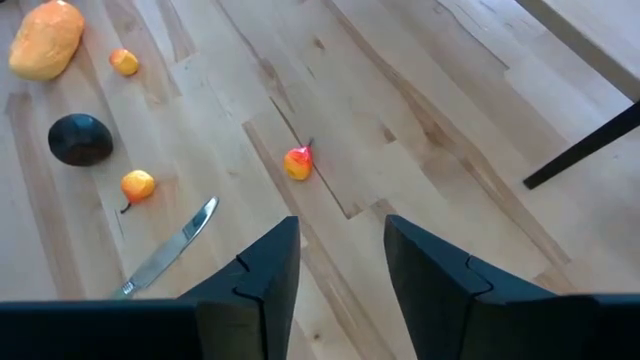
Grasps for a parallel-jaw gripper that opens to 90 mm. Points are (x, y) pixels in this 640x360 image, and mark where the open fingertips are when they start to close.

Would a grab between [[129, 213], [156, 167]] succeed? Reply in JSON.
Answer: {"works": true}

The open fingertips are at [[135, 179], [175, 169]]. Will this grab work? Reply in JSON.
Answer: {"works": false, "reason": "finger_hits_object"}

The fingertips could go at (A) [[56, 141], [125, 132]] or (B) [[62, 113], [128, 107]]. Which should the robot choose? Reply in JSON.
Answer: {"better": "A", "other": "misses"}

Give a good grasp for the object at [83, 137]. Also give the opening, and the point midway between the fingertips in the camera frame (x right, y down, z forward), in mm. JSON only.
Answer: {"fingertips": [[66, 174], [109, 116]], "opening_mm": 78, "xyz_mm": [-259, -39, 363]}

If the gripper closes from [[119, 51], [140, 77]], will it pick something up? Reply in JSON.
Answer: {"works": true}

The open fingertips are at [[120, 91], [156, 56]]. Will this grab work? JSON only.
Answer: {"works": false, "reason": "misses"}

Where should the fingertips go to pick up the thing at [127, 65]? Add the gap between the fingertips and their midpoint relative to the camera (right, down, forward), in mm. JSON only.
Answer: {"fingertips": [[113, 77], [142, 52]], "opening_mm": 48, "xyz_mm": [-243, -145, 412]}

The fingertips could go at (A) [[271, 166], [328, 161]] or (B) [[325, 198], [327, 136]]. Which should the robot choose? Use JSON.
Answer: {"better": "A", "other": "misses"}

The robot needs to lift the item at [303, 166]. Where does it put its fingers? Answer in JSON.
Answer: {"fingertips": [[278, 176], [323, 153]]}

